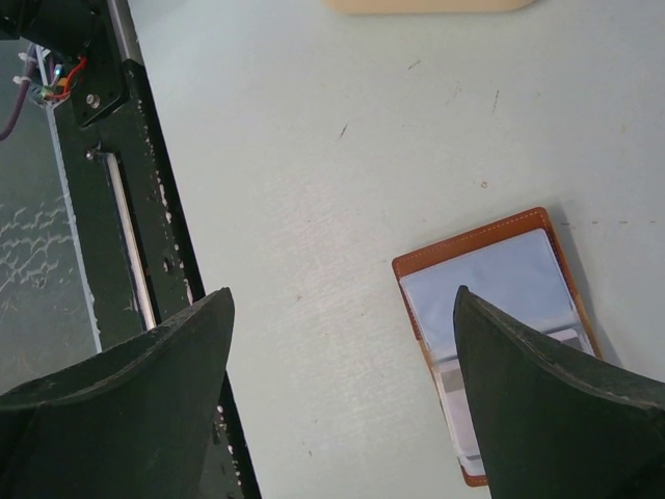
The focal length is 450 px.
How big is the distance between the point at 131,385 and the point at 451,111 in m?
0.288

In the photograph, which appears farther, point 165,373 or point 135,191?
point 135,191

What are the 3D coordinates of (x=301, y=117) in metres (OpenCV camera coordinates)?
(-0.025, -0.107, 0.366)

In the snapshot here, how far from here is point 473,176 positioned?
11.91 inches

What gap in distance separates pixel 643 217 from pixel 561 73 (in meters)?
0.105

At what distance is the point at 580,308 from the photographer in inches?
10.27

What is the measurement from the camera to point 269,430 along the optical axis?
357 mm

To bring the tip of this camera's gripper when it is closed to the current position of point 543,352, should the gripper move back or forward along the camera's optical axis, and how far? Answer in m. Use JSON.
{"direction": "back", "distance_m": 0.058}

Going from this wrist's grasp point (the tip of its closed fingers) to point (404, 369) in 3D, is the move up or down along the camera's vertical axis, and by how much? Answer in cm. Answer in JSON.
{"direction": "down", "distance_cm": 6.8}

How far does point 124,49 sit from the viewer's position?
45.9cm

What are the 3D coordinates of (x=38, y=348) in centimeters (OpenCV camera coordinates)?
(-31.1, 10.5, 48.0)

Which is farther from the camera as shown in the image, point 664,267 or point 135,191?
point 135,191

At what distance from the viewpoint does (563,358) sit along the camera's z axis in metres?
0.089

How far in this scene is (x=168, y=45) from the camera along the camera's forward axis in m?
0.438

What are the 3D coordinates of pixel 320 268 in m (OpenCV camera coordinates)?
(-0.009, 0.015, 0.349)

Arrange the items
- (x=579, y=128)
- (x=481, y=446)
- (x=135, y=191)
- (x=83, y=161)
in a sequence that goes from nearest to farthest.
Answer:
(x=481, y=446), (x=579, y=128), (x=135, y=191), (x=83, y=161)

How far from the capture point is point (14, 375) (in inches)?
19.49

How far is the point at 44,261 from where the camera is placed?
48.7 centimetres

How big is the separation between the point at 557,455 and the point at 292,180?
31.1 centimetres

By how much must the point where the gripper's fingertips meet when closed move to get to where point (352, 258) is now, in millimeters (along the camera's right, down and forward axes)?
(12, -10, 188)

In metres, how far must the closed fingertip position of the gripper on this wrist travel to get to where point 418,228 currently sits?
0.180

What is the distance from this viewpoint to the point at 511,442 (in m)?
0.098

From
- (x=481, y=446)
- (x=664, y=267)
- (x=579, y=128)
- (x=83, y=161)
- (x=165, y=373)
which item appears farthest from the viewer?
(x=83, y=161)

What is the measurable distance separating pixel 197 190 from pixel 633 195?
0.336m

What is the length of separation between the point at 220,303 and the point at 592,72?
10.77 inches

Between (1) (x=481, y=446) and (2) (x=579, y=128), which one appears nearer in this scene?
(1) (x=481, y=446)

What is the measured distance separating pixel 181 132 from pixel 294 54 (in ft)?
0.430
